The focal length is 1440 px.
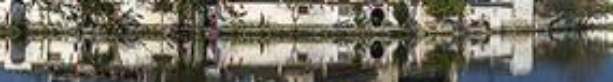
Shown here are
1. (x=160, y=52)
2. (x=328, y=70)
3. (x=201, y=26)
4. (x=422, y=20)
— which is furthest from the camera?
(x=422, y=20)

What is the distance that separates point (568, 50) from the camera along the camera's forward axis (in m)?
40.9

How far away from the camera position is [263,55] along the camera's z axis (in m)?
35.2

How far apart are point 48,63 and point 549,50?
16480mm

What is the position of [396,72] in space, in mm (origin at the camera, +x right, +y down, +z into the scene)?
(1688, 584, 27069)

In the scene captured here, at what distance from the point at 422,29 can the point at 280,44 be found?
47.5 feet

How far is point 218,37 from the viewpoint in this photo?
47879 mm

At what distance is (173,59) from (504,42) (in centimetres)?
2322

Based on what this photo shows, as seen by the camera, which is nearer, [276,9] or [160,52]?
[160,52]

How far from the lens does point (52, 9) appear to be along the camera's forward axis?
401cm

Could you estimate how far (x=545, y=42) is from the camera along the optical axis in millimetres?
51501

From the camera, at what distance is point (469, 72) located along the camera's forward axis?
90.3 feet

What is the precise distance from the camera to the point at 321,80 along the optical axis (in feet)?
77.6

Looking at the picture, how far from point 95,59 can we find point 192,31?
15165 mm

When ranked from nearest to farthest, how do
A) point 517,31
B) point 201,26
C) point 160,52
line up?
point 160,52 < point 201,26 < point 517,31

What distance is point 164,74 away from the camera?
2465 cm

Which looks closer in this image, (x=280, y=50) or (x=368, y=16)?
(x=280, y=50)

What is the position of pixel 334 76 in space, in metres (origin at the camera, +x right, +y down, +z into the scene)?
(0.49, 0.62, 25.13)

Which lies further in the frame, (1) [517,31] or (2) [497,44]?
(1) [517,31]

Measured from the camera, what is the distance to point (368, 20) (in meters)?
55.1

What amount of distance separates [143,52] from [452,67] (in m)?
9.00

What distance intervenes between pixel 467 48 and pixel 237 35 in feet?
32.2

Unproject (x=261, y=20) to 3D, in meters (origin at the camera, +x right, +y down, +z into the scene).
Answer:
(-1.64, -0.74, 52.09)
